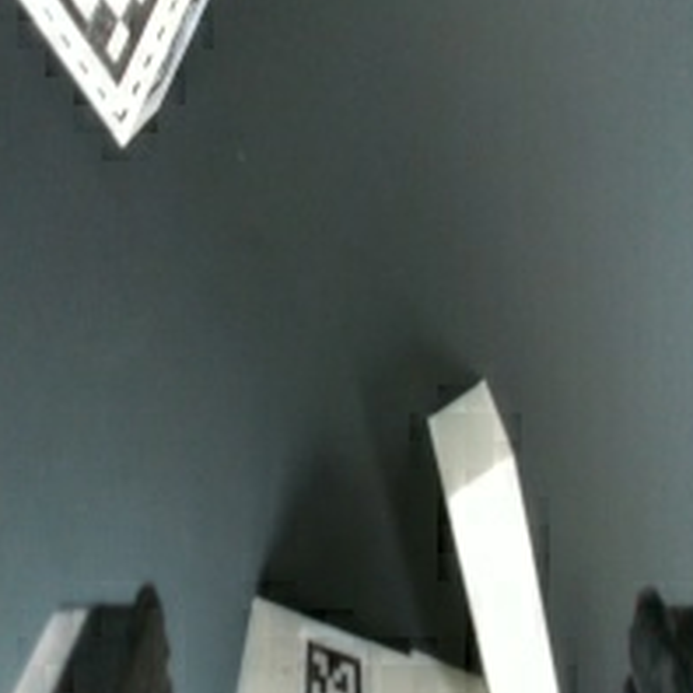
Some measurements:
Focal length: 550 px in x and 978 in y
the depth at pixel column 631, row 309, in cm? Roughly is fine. 18
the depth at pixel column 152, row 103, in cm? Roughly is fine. 15
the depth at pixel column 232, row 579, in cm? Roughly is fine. 20
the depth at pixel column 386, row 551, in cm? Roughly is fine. 20
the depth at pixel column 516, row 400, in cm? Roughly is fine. 19
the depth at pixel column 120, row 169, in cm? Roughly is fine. 16
